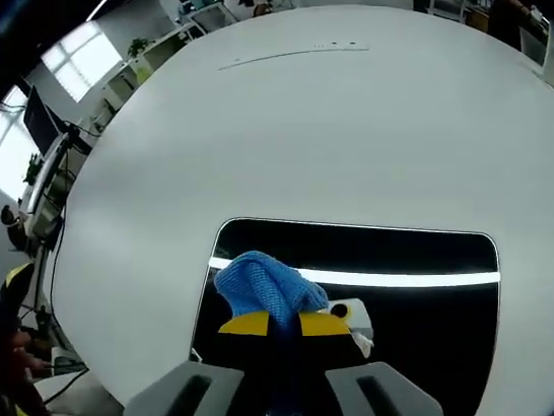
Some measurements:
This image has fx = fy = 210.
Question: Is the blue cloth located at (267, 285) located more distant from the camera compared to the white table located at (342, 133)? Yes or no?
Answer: No.

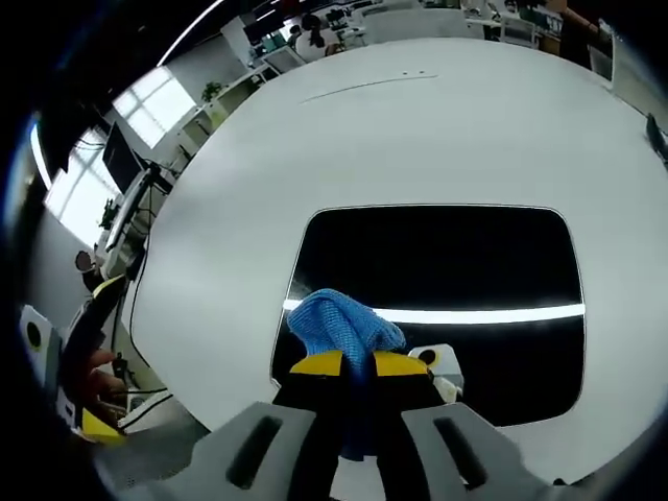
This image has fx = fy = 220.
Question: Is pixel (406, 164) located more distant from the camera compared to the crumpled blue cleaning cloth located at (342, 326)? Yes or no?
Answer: Yes.

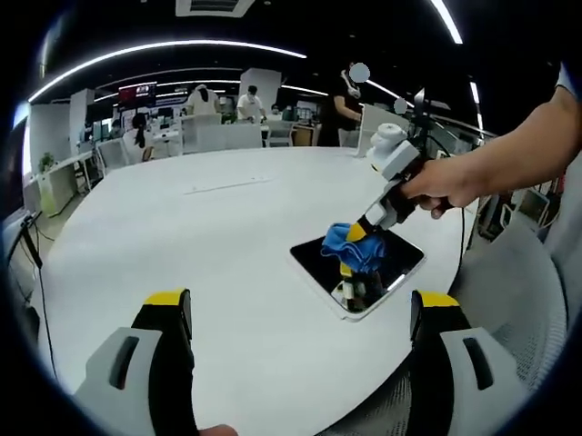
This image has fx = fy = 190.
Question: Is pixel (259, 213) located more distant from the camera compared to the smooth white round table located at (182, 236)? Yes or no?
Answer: Yes.

